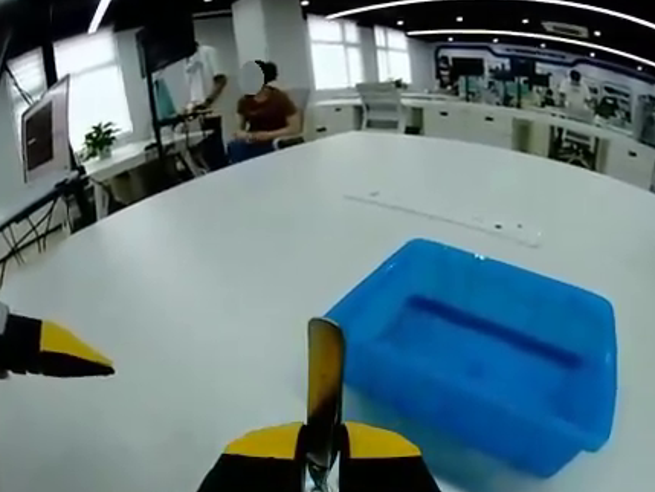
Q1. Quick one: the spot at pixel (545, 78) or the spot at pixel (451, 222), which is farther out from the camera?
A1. spot at pixel (545, 78)

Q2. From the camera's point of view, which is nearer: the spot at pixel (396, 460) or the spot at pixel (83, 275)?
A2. spot at pixel (396, 460)

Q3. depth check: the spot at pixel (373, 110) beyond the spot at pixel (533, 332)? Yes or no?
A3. Yes.

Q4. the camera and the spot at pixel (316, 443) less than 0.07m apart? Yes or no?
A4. No.

